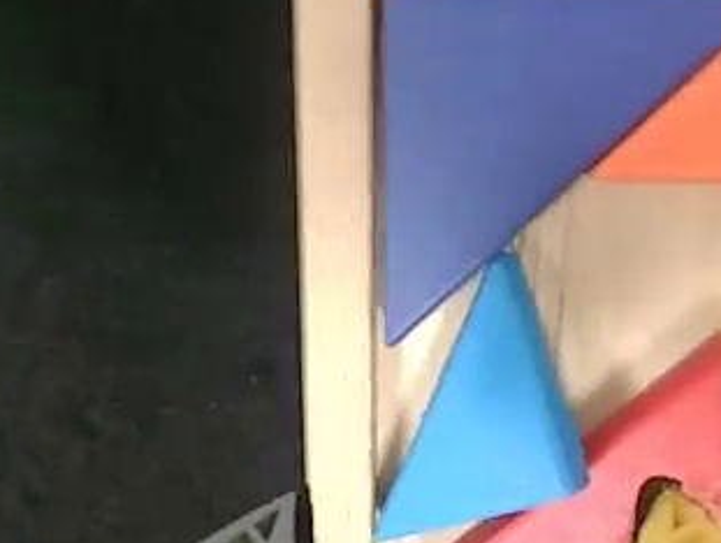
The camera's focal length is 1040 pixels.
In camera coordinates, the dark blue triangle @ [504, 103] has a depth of 145 millimetres.
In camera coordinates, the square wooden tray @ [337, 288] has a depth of 154 millimetres.
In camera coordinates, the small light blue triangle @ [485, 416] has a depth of 153 millimetres.
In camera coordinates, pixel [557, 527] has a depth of 155 millimetres.
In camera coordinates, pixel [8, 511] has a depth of 174 millimetres.
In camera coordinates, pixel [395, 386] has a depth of 157 millimetres.
